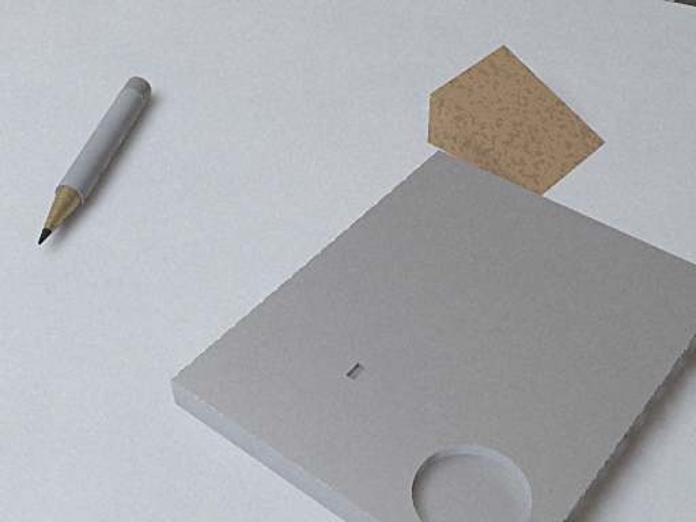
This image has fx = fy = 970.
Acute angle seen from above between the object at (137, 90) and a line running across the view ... 78 degrees
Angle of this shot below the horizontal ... 44 degrees
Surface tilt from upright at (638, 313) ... 90 degrees
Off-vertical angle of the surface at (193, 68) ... 90 degrees
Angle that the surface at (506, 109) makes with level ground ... 24 degrees
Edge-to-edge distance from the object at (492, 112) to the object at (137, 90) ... 0.179 meters
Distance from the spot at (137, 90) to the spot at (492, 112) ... 0.219 meters
